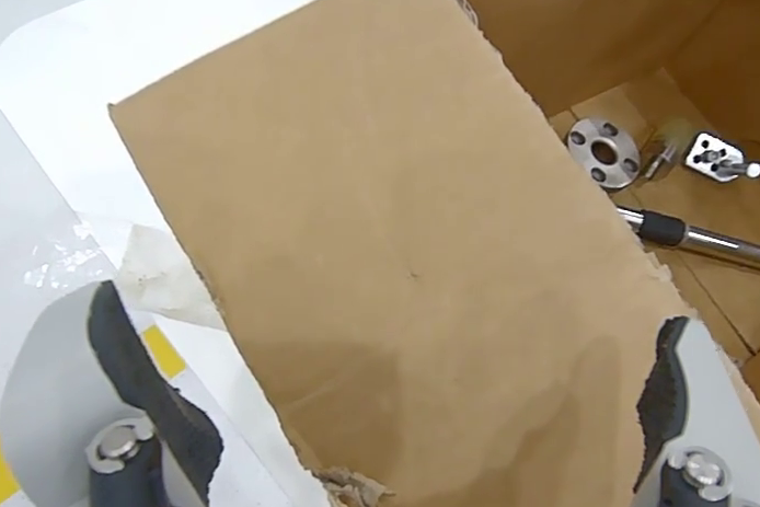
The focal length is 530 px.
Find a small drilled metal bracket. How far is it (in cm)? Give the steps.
Pixel: (715, 154)
Opposite edges: (691, 146), (754, 178)
Size in pixels = √((754 − 691)² + (178 − 146)²) = 71 px
Physical size ≈ 5.3 cm
Distance from the camera = focal length × physical size ÷ size in pixels = 530 × 5.3 ÷ 71 = 39.6 cm
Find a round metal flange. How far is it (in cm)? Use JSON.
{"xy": [603, 150], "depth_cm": 35.7}
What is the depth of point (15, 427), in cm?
7.5
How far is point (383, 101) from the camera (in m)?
0.17
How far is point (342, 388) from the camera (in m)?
0.14
